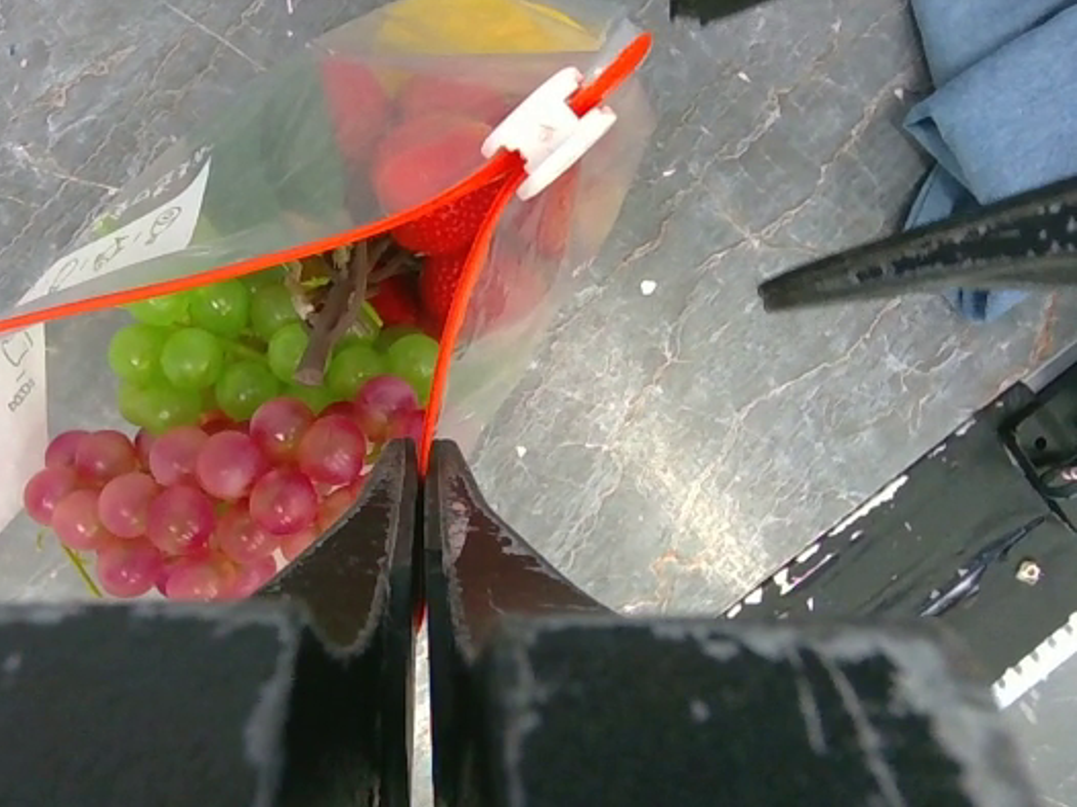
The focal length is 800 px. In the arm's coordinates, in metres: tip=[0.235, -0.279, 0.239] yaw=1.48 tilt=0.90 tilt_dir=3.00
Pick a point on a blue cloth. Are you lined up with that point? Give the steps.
Blue cloth: at (998, 125)
Where the gripper would land if lowered vertically: (407, 424)
Error right in the picture ≈ 0.258 m
Error up in the picture ≈ 0.118 m
Picture right, in the arm's axes = (cos(yaw), sin(yaw)) = (cos(1.48), sin(1.48)) = (0.091, 0.996)
Picture up, in the arm's axes = (-sin(yaw), cos(yaw)) = (-0.996, 0.091)
Move = error right · picture right + error up · picture up = 0.258 · (0.091, 0.996) + 0.118 · (-0.996, 0.091) = (-0.094, 0.268) m
Target = tip + move = (0.235, -0.279) + (-0.094, 0.268) = (0.141, -0.011) m
Length of the move = √((-0.094)² + 0.268²) = 0.284 m
Lined up (within 0.02 m)? 0.284 ≥ 0.02, so no
